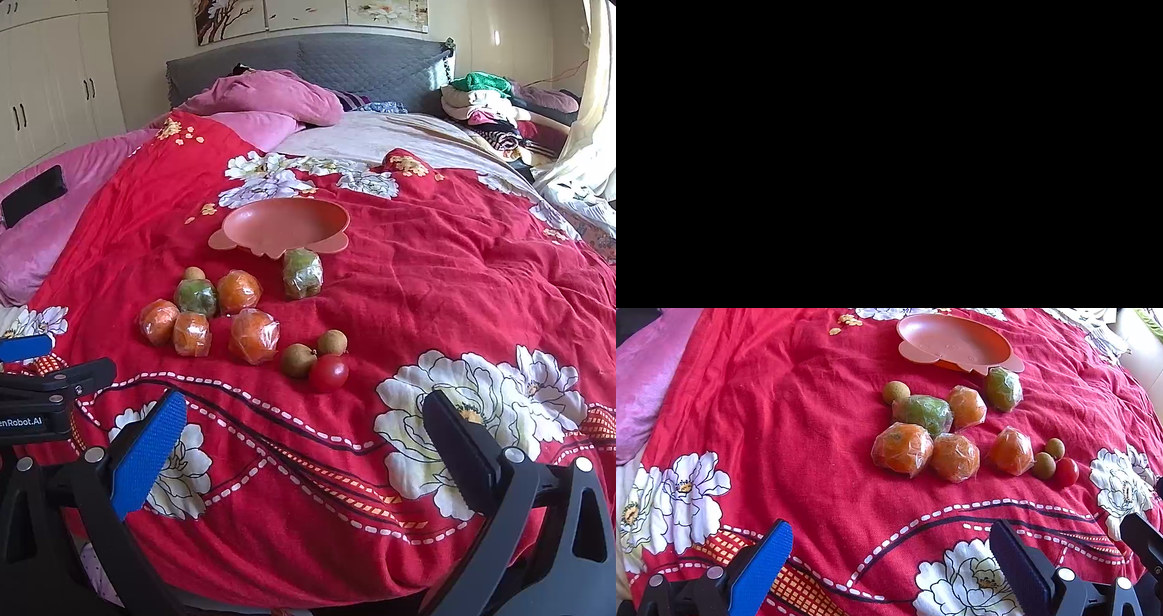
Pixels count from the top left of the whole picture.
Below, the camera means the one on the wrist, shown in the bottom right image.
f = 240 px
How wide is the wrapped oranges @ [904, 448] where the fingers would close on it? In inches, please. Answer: approximately 1.7 inches
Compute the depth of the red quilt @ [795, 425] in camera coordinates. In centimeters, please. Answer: approximately 20.6 centimeters
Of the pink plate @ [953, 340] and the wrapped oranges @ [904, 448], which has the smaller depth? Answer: the wrapped oranges
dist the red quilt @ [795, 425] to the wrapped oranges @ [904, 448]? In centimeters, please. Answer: approximately 10.2 centimeters
